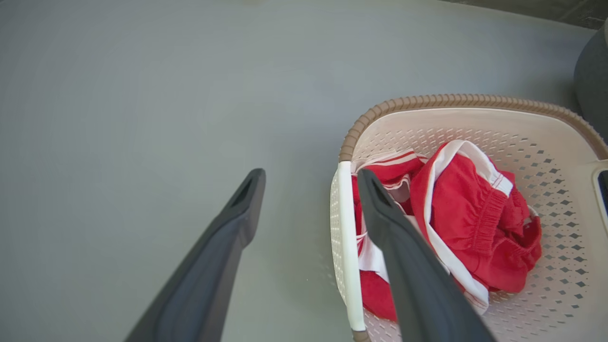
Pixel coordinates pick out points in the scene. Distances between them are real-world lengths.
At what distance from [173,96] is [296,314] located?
1.021 feet

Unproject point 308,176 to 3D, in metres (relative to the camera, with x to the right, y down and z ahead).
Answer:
(0.008, 0.018, 0.297)

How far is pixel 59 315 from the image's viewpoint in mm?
229

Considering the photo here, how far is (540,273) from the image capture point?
10.03 inches

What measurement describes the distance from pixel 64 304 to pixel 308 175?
30.7 cm

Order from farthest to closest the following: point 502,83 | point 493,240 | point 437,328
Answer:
point 502,83
point 493,240
point 437,328

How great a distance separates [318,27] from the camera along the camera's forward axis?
0.356m

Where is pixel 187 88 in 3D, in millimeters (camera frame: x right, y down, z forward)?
(-155, -100, 309)

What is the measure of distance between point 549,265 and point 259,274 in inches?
13.32

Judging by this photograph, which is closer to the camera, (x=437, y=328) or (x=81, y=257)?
(x=437, y=328)

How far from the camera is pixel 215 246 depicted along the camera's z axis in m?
0.072

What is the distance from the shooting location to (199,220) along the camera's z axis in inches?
10.79

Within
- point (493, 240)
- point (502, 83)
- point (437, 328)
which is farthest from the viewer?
point (502, 83)

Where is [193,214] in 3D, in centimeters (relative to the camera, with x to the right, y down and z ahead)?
(-13.1, 6.3, 27.5)

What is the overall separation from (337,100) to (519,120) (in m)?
0.210

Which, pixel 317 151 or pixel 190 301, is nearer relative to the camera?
pixel 190 301

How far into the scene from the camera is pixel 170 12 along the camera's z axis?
1.095 ft

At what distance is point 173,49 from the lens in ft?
1.049

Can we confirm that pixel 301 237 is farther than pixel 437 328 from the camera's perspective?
Yes

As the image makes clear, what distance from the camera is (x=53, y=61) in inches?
11.58

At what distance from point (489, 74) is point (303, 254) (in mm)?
418

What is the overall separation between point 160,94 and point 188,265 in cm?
30.8

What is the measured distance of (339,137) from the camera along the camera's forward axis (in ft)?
1.031
